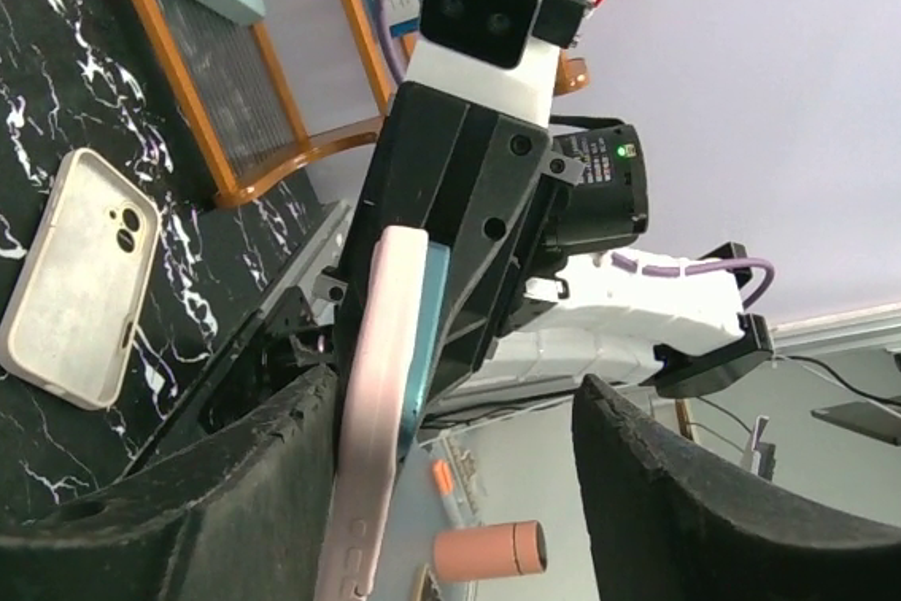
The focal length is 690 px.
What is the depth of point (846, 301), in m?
0.791
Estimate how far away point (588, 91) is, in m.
0.711
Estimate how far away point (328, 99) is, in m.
0.720
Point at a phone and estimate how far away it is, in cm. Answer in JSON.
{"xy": [67, 326], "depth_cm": 38.4}
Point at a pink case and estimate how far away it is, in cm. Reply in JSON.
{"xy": [375, 390], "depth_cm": 14.2}
